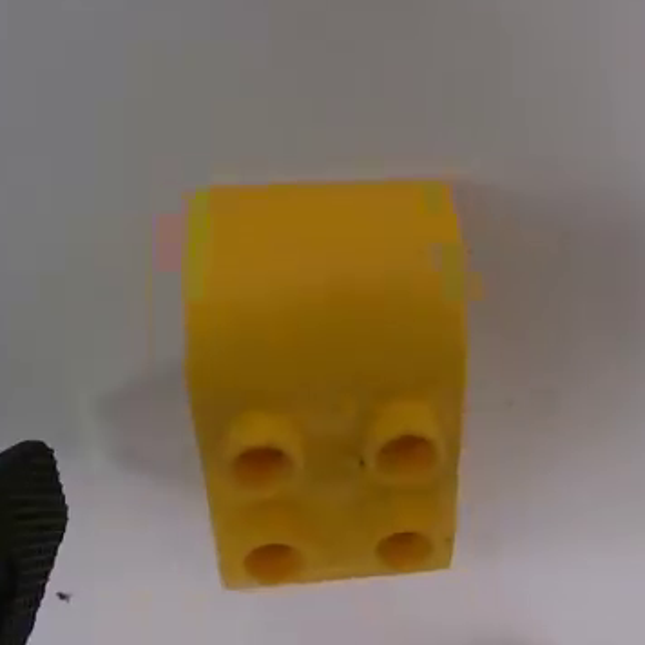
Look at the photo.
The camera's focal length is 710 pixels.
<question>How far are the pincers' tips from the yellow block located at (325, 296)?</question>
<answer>Looks like 3.4 cm.</answer>
